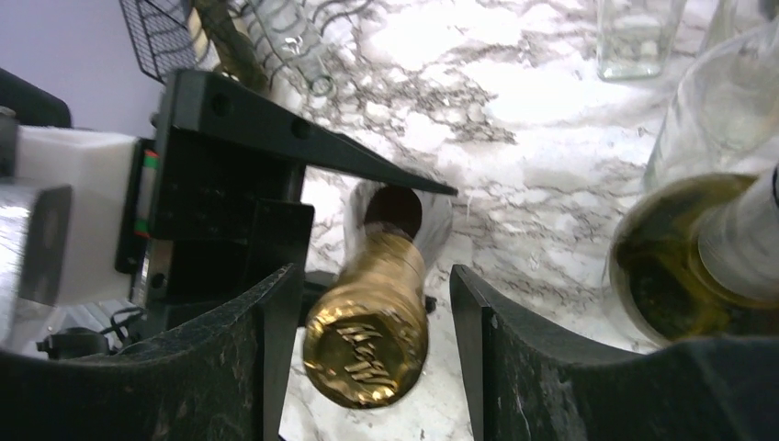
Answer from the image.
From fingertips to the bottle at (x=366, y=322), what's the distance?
around 6.0 cm
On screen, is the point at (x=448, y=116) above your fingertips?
yes
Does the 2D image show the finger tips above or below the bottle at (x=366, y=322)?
above
